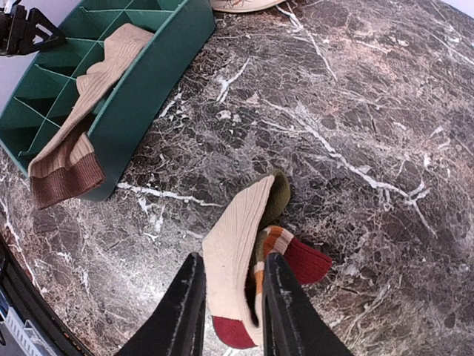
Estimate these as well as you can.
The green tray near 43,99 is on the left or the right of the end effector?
Left.

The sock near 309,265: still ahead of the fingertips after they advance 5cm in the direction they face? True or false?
True.

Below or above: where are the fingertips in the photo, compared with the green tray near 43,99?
Below.

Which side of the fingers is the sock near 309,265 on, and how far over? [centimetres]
Right 6.4cm.

